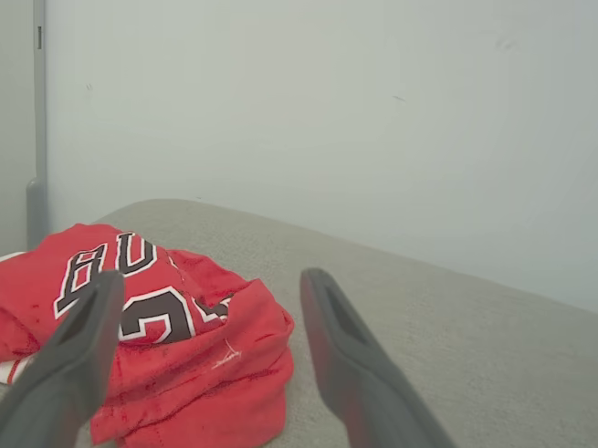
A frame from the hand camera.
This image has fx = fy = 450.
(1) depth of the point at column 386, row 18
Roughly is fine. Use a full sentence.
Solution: The estimated depth of the point at column 386, row 18 from the camera is 0.64 m.
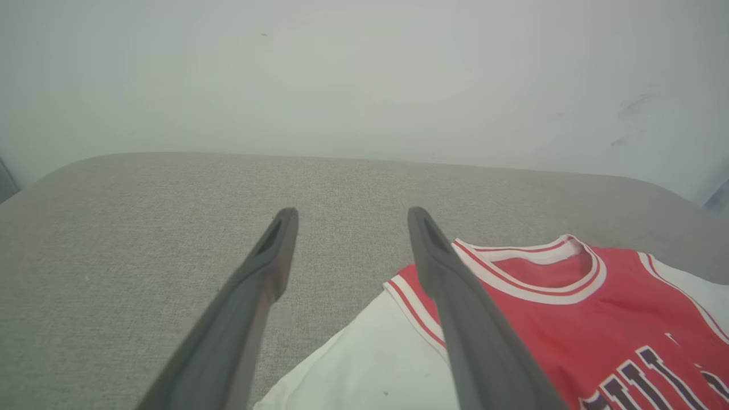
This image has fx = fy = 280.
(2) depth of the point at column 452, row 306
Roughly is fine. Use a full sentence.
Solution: The estimated depth of the point at column 452, row 306 from the camera is 0.07 m.
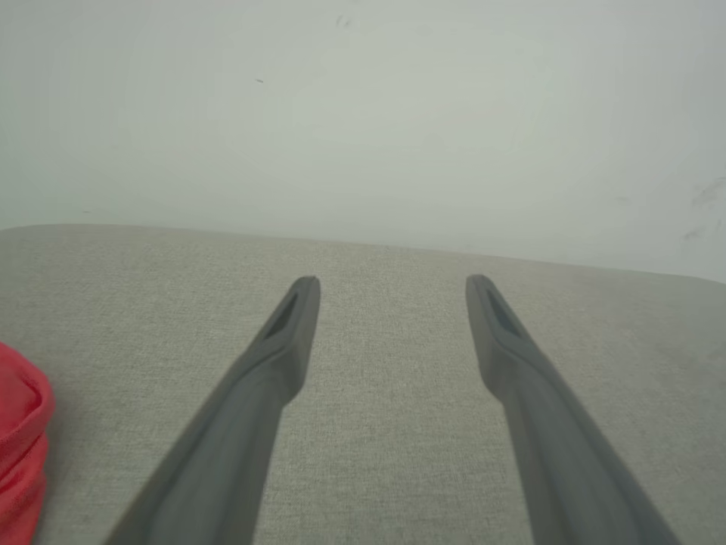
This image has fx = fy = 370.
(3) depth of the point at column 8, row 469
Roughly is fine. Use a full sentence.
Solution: The estimated depth of the point at column 8, row 469 from the camera is 0.18 m.
